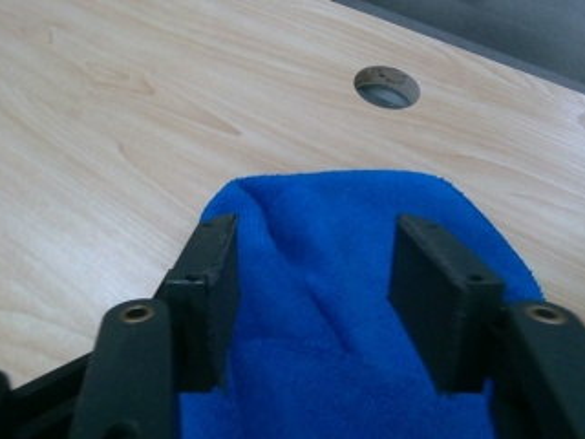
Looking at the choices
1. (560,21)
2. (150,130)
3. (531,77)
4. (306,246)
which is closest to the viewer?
(306,246)

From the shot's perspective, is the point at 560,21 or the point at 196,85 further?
the point at 560,21

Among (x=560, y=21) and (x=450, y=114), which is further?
(x=560, y=21)

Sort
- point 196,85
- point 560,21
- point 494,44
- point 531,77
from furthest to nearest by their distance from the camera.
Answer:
point 560,21
point 494,44
point 531,77
point 196,85

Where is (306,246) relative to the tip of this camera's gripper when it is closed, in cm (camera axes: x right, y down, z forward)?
(0.1, 0.7, 9.7)

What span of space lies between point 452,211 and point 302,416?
0.14 metres

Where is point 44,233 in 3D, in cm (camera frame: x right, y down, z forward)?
(-13.1, 0.7, 20.6)

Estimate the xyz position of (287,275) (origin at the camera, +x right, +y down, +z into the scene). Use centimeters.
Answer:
(-0.2, 2.8, 20.1)

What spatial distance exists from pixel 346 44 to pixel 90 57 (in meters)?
0.20

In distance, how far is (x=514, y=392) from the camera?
64 mm

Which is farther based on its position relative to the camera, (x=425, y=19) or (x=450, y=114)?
(x=425, y=19)

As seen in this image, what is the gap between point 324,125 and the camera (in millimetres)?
270

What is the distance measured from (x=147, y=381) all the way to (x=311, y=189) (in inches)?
7.16

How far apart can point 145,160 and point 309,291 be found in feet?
0.42

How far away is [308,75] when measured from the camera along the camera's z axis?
11.74 inches

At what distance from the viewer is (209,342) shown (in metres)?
0.07

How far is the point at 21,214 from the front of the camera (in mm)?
211

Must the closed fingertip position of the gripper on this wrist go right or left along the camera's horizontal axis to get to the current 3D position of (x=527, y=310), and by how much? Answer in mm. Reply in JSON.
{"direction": "right", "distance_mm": 33}

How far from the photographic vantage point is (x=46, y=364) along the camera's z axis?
0.17 m

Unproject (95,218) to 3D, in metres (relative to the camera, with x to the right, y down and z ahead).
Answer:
(-0.108, 0.000, 0.214)

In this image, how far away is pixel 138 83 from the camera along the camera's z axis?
27.8 cm

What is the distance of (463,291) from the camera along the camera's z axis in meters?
0.07

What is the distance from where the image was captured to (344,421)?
6.51 inches

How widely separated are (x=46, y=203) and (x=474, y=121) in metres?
0.28

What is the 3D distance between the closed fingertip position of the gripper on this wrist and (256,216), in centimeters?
10.7

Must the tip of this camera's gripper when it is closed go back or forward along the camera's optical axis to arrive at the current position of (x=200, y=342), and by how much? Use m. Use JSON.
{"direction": "back", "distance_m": 0.040}

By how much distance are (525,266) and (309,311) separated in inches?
4.65
